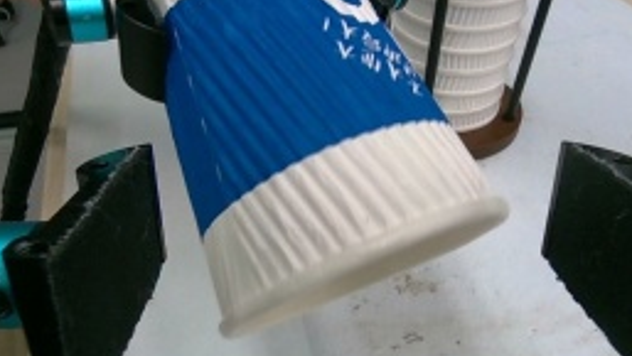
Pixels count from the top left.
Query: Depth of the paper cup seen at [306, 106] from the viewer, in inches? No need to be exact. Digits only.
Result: 4
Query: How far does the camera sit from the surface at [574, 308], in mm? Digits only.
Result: 259
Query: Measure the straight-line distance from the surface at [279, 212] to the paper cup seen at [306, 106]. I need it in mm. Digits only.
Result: 23
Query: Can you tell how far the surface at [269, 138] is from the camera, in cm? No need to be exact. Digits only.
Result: 11
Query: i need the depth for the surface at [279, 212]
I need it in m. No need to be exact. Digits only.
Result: 0.10
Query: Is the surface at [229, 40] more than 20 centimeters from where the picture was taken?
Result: No
